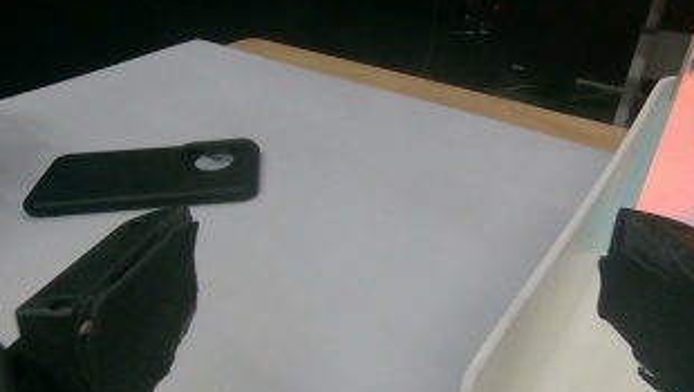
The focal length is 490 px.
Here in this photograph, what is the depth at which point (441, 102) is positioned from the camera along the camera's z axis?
0.532 m

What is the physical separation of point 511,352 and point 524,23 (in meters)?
2.059

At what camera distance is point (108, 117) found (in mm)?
475

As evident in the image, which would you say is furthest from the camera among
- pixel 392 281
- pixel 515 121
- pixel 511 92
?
pixel 511 92

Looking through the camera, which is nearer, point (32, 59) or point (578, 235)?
point (578, 235)

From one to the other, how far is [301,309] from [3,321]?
16.1 cm

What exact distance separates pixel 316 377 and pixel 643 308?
17.0cm

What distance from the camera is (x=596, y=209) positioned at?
0.193m

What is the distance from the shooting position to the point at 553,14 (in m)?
1.723

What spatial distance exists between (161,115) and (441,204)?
29.4 centimetres

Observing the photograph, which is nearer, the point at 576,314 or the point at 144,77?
the point at 576,314

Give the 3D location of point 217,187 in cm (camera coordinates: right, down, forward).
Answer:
(-9.2, -0.6, 35.0)

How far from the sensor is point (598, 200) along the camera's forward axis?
7.44 inches

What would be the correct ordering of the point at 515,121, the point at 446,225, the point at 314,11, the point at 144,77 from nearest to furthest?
the point at 446,225
the point at 515,121
the point at 144,77
the point at 314,11

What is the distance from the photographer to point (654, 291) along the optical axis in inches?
3.25

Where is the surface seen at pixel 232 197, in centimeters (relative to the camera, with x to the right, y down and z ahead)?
(-8.3, 0.2, 34.9)

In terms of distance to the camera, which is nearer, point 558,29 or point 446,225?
point 446,225

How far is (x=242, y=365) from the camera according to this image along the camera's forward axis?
0.769 ft

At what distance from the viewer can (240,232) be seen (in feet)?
1.056

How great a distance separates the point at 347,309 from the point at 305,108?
10.54 inches

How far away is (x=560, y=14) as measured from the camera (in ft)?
5.506

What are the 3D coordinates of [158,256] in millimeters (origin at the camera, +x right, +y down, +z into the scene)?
(-31, 10, 79)

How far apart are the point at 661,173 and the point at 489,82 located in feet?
6.157
